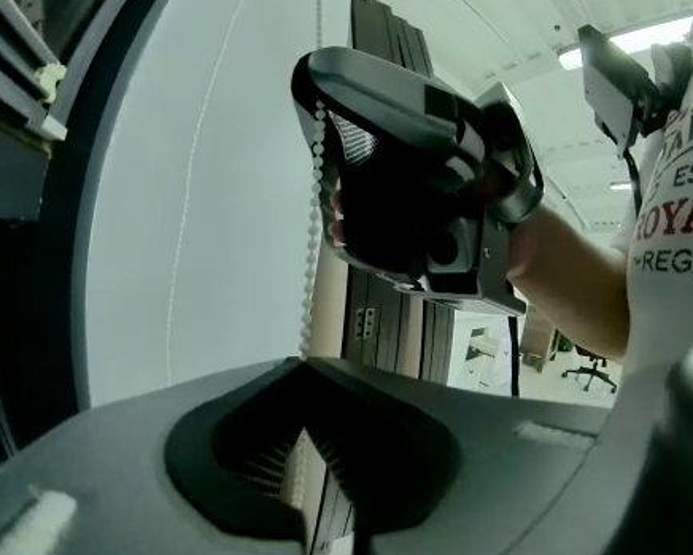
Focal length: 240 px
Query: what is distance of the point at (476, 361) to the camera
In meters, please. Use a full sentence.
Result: Relative to the camera, the point at (476, 361) sits at a depth of 1.739 m.
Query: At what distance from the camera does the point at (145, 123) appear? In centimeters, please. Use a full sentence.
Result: The camera sees the point at (145, 123) at a depth of 15.1 cm.
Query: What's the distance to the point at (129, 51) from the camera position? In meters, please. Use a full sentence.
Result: The estimated depth of the point at (129, 51) from the camera is 0.105 m.
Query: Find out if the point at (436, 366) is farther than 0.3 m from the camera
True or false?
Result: True
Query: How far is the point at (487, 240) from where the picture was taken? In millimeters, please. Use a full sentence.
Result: The camera is separated from the point at (487, 240) by 126 mm.
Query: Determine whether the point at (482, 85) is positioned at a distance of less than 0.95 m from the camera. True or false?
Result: False
